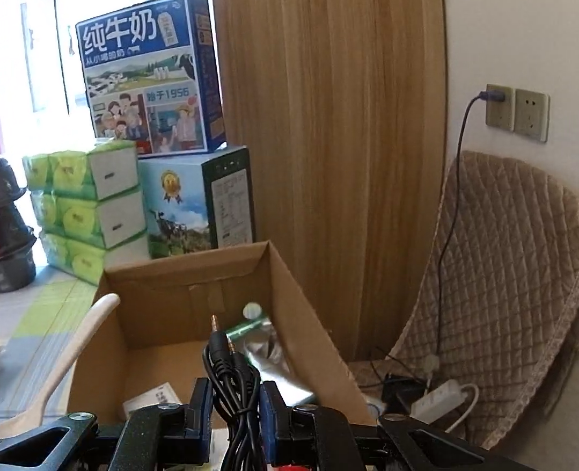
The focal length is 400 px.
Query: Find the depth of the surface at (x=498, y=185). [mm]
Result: Approximately 660 mm
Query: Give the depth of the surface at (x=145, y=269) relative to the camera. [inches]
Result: Approximately 18.0 in
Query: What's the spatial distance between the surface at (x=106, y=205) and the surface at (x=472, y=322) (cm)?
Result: Approximately 68.9 cm
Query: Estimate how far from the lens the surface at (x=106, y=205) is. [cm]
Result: Approximately 58.0 cm
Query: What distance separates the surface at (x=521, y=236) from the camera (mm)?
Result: Approximately 602 mm
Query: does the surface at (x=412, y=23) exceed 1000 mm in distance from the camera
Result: No
